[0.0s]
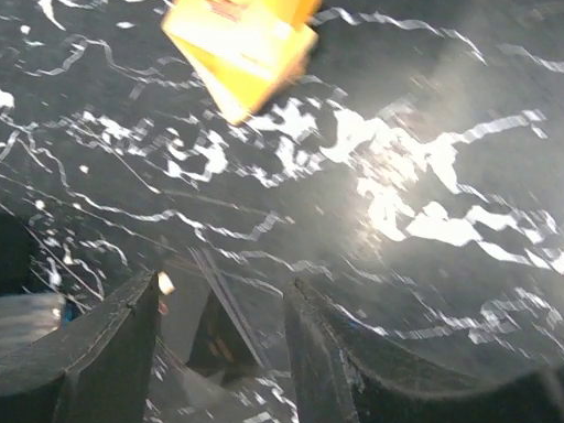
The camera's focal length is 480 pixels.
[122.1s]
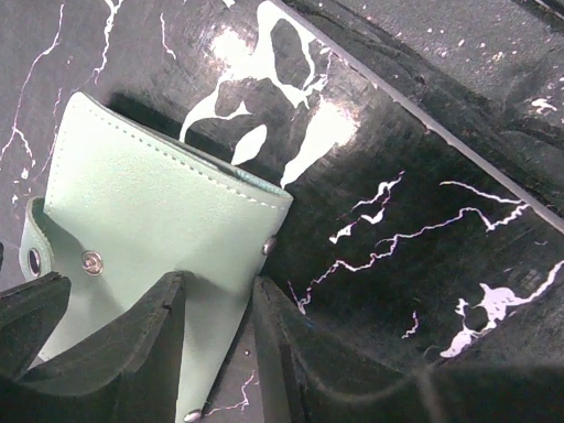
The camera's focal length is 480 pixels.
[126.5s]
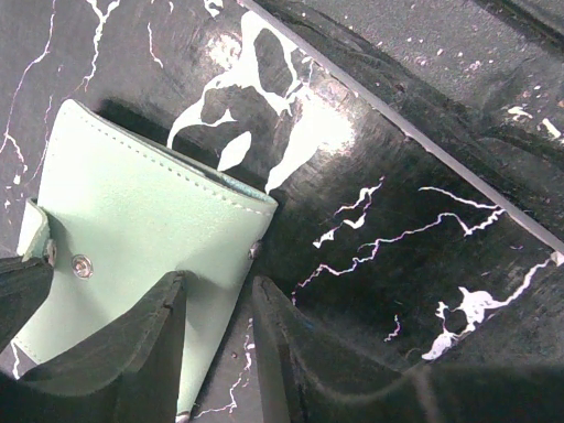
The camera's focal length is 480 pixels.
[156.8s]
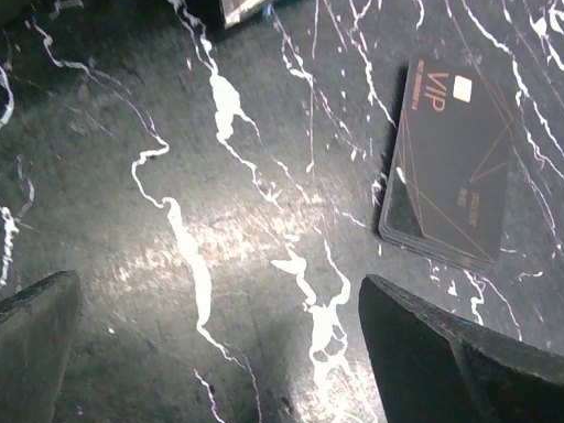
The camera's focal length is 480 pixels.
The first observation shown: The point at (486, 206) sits 24.6 cm from the camera.
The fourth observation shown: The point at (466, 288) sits 21.0 cm from the camera.
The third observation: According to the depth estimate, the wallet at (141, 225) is 14.6 cm from the camera.
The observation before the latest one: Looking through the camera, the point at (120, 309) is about 15.7 cm away.
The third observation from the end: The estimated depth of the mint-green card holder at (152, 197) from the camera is 14.1 cm.
